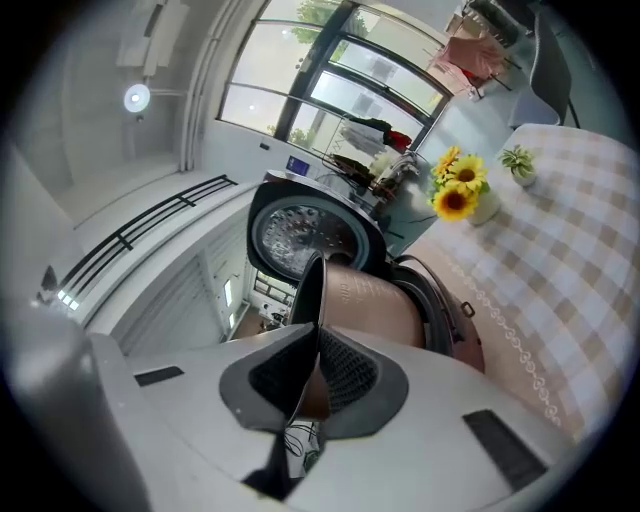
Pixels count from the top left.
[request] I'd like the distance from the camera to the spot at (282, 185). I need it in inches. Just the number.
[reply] 7.8
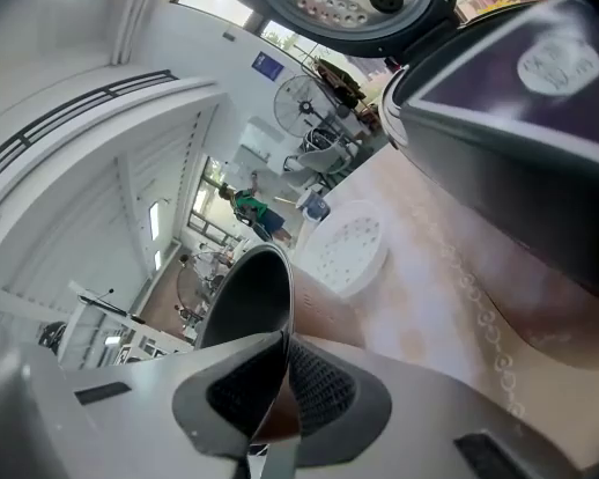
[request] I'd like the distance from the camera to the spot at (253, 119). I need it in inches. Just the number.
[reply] 101.7
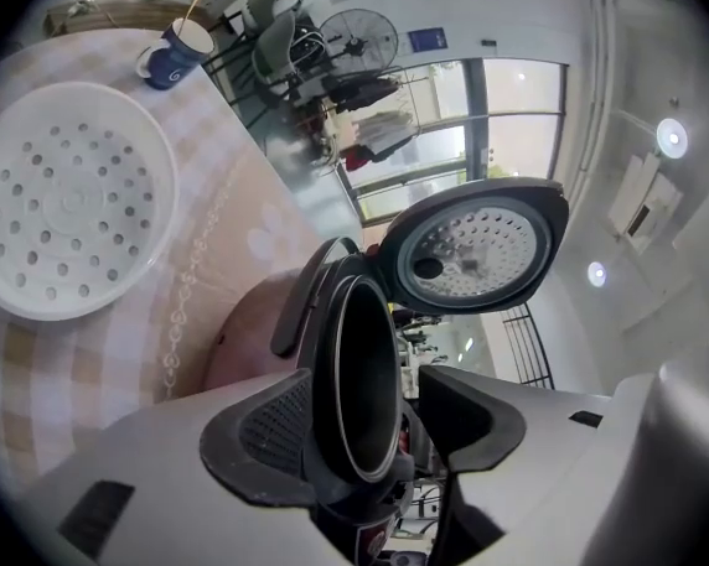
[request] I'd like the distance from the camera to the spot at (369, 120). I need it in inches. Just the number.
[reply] 82.8
